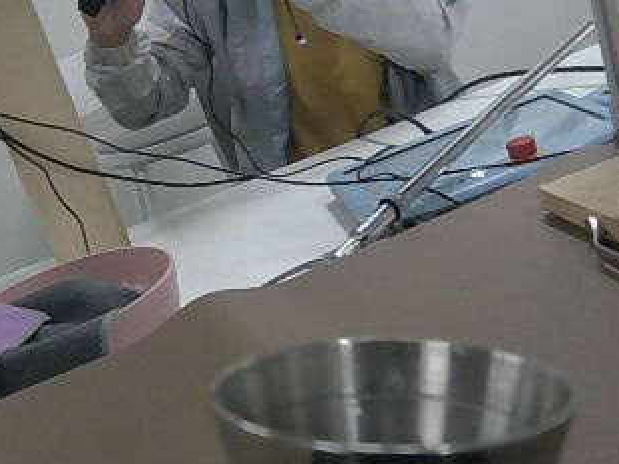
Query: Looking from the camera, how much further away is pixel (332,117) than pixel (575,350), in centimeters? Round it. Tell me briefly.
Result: By about 104 cm.
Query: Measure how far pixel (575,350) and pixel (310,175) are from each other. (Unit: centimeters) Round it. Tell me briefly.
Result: Just about 81 cm.
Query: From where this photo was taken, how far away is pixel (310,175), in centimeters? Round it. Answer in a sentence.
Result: It's about 122 cm away.
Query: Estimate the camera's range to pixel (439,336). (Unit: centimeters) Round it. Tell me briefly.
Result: 48 cm.
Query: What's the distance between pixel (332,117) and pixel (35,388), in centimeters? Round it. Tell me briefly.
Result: Close to 96 cm.
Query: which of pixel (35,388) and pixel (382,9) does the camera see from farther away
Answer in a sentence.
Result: That would be pixel (382,9).
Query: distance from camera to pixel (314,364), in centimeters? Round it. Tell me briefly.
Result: 14 cm from the camera.
